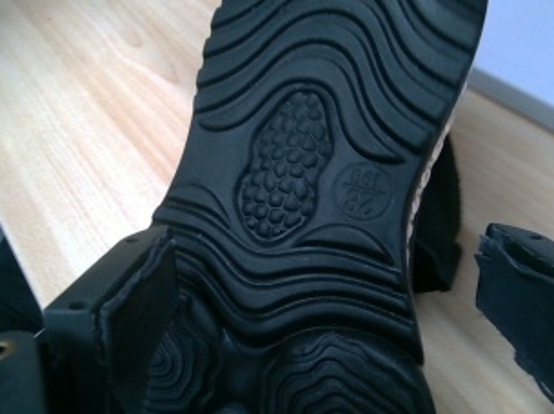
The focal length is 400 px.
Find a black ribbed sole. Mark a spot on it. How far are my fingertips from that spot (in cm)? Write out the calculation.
Where the fingertips would meet: pixel (326, 240), depth ≈ 11.2 cm
Black ribbed sole: pixel (289, 358), depth ≈ 10.2 cm
Ahead = object depth − fingertip depth = 10.2 − 11.2 = -1.0 cm
Right of the fingertips ≈ -1.0 cm
Down from the fingertips ≈ 3.0 cm
Total distance = √(ahead² + right² + down²) = √((-1.0)² + (-1.0)² + 3.0²) = 3.3 cm
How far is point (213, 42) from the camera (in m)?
0.125
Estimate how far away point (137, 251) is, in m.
0.080
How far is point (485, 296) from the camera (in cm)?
9.2
